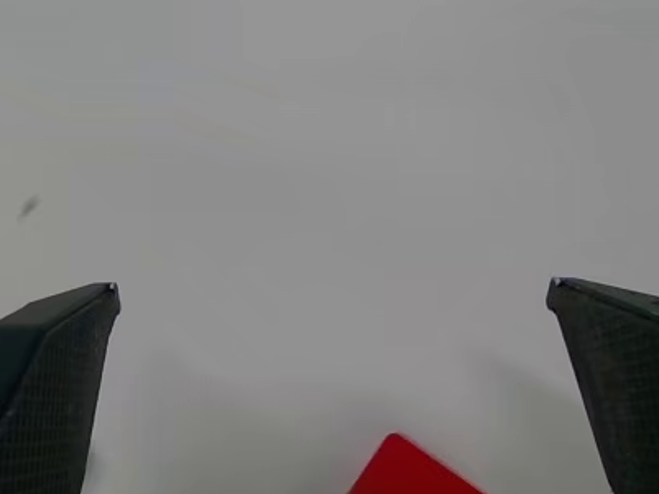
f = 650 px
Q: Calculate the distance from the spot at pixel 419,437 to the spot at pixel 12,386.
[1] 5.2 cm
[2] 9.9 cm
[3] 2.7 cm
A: [2] 9.9 cm
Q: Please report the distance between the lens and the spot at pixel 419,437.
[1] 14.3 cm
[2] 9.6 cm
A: [1] 14.3 cm
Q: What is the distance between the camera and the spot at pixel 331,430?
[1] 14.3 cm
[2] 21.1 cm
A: [1] 14.3 cm
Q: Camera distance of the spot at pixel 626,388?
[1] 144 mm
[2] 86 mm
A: [2] 86 mm
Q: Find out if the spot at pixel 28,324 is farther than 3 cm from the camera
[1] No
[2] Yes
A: [2] Yes
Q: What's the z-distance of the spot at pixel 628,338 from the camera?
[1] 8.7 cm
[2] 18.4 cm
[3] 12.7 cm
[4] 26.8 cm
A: [1] 8.7 cm
